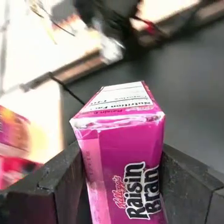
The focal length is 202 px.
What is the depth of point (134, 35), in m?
0.527
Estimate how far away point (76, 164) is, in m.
0.082
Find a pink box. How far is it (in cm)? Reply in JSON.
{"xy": [124, 155], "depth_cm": 8.6}
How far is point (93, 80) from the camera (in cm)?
57.4
